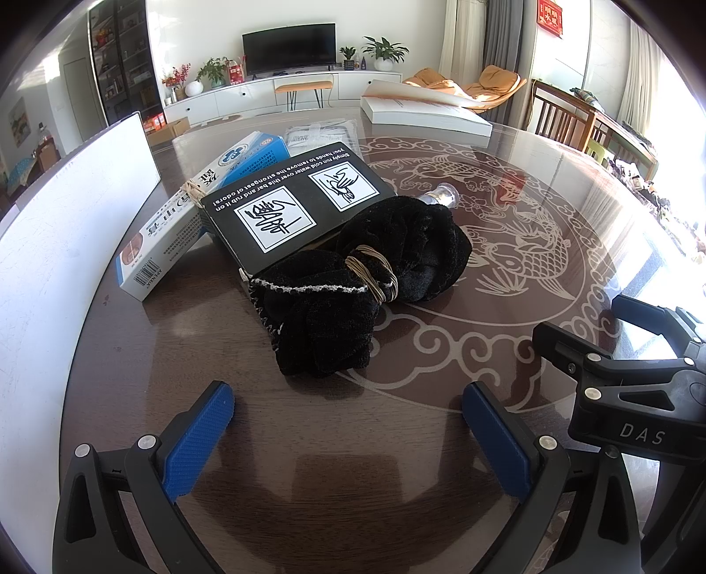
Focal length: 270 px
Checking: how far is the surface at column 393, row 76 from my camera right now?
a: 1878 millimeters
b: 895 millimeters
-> a: 1878 millimeters
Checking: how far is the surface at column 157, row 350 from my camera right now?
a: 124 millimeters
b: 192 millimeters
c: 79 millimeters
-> a: 124 millimeters
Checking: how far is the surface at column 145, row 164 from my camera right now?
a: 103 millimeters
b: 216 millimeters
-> b: 216 millimeters
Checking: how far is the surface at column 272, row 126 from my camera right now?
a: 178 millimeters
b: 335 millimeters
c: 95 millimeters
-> b: 335 millimeters
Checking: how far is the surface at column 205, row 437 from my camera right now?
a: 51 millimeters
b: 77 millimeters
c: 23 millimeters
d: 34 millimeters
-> b: 77 millimeters
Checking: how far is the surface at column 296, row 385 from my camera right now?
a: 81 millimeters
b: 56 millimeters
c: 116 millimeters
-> c: 116 millimeters
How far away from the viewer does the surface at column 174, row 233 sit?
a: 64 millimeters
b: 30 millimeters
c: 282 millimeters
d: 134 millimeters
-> d: 134 millimeters
